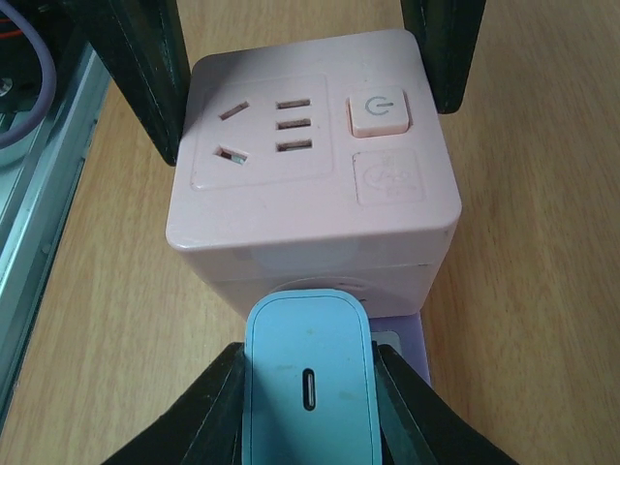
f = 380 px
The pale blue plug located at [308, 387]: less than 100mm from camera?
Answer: yes
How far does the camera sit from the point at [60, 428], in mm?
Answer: 154mm
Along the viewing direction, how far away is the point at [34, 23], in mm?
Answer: 249mm
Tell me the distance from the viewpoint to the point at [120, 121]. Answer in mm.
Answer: 225mm
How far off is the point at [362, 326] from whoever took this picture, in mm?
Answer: 84mm
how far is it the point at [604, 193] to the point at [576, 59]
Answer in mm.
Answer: 80mm
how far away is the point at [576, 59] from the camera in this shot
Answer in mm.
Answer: 195mm
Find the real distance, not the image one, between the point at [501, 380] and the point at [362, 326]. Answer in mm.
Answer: 87mm
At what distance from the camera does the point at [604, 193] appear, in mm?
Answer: 162mm
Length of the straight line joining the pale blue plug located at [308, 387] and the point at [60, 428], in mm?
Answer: 134mm
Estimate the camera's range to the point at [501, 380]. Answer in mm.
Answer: 138mm
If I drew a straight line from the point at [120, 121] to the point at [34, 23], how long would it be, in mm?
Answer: 103mm
